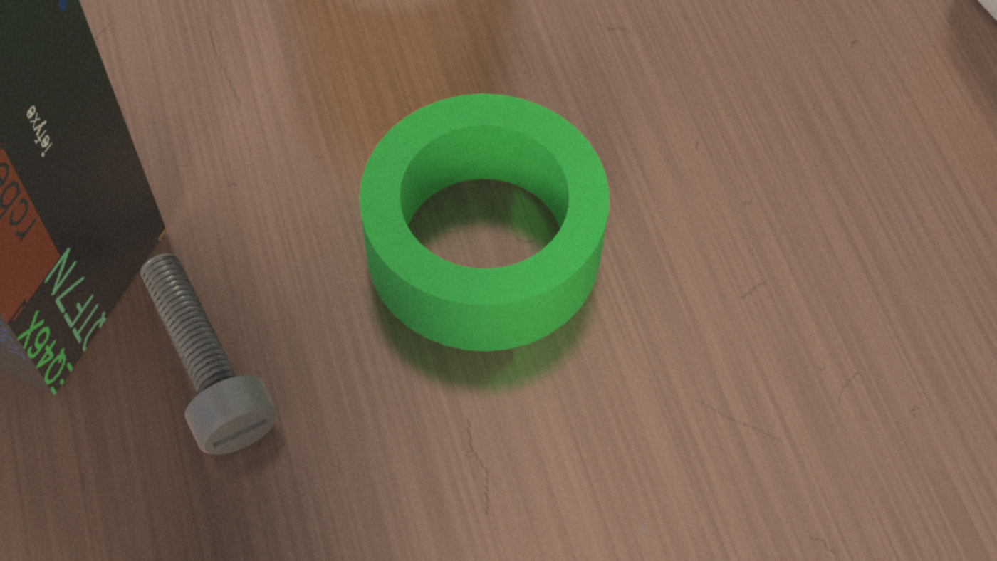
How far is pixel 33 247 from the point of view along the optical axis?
0.755 ft

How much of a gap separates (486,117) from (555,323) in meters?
0.042

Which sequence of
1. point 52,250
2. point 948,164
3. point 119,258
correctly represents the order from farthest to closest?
point 948,164
point 119,258
point 52,250

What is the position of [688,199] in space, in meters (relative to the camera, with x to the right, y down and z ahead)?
(0.039, -0.017, 0.282)

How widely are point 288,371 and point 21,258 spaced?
0.056m

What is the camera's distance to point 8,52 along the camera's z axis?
0.202 meters

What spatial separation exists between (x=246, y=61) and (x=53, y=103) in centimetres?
8.2

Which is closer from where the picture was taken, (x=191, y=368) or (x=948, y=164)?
(x=191, y=368)

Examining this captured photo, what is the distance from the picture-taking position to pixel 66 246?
0.241 m

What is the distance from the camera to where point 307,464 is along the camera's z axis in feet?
0.830

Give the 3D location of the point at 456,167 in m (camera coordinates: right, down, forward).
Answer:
(-0.008, -0.023, 0.278)

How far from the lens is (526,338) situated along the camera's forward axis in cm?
26.3

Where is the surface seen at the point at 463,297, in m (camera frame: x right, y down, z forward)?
(-0.006, 0.003, 0.249)

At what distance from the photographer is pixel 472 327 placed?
0.841 feet

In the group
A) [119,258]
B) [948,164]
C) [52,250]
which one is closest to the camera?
[52,250]

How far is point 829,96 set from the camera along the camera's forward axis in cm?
29.5

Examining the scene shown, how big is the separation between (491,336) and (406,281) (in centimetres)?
2.1

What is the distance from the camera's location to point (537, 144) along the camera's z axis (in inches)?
10.49

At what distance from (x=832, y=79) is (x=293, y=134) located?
0.117 meters

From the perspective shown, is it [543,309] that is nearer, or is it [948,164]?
[543,309]

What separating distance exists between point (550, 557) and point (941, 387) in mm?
82

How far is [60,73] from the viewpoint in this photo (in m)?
0.218
